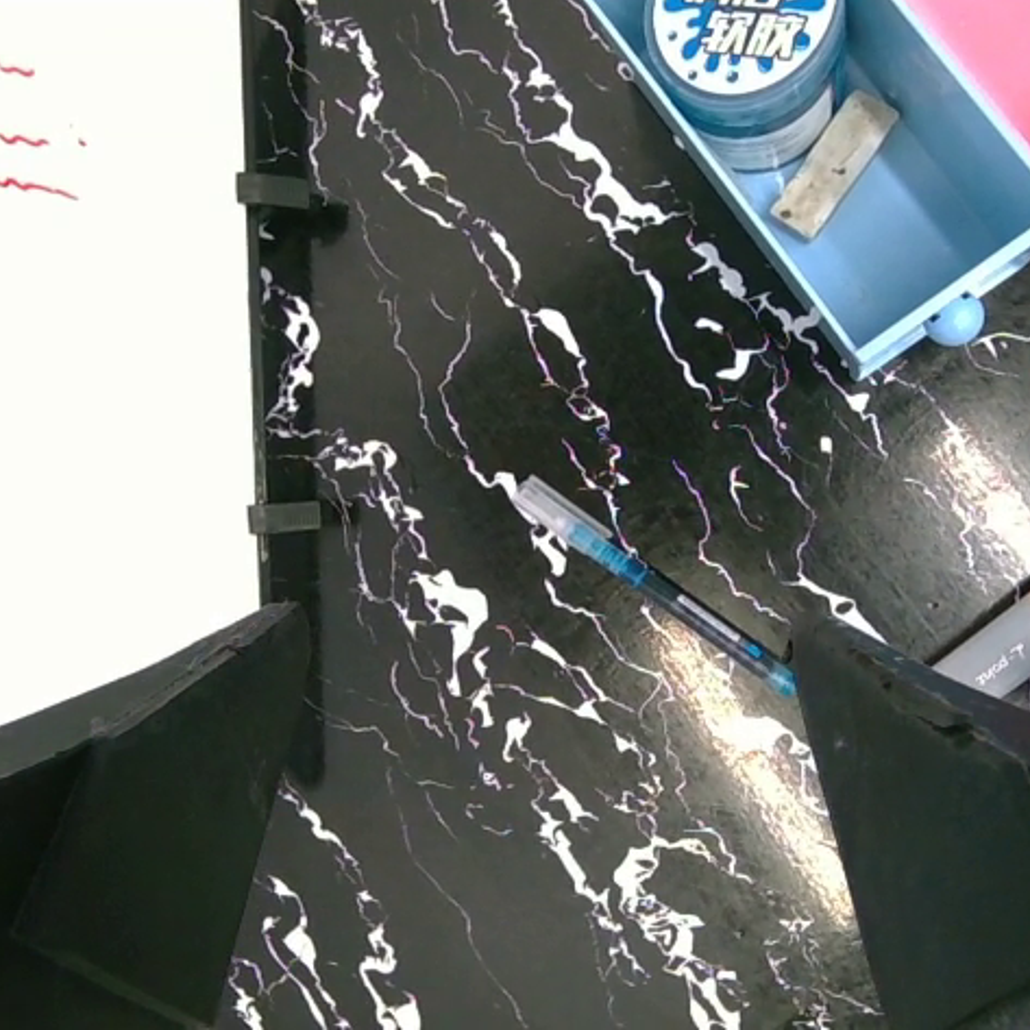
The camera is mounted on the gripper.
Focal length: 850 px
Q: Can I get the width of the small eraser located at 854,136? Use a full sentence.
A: The small eraser located at 854,136 measures 0.020 m across.
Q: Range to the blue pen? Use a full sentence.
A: The camera's distance to the blue pen comes out to 0.367 m.
